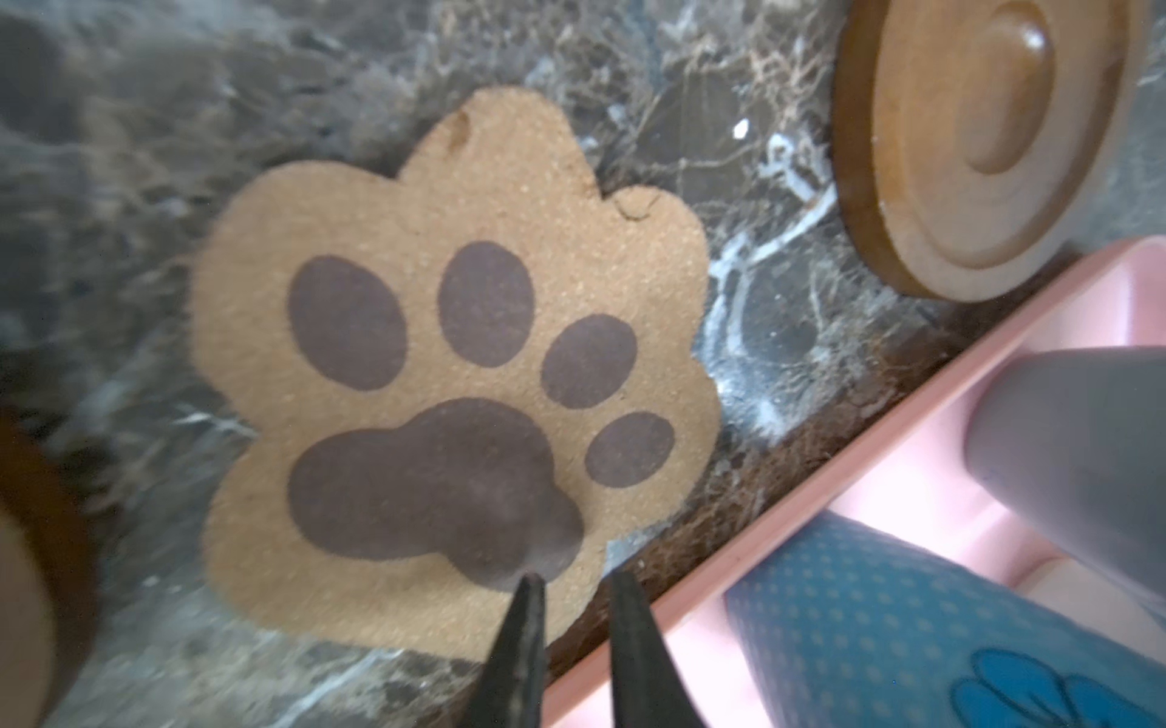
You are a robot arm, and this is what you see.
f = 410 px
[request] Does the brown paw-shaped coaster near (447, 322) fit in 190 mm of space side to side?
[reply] yes
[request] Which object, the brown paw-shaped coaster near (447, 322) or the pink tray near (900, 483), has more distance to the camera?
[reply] The farther one is the pink tray.
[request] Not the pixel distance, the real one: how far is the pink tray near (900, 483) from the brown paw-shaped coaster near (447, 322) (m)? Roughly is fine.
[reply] roughly 0.17 m
